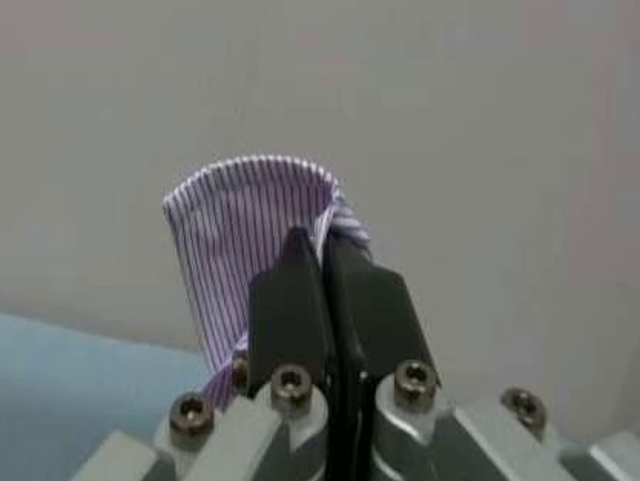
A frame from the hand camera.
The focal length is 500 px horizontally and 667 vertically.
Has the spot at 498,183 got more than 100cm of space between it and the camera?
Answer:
no
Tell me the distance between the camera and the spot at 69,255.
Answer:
~61.7cm
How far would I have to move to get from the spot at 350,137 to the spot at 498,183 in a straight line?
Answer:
~22.5cm
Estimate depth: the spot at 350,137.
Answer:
~67.2cm
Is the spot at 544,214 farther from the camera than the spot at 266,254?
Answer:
yes
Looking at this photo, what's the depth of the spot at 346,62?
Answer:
~64.9cm
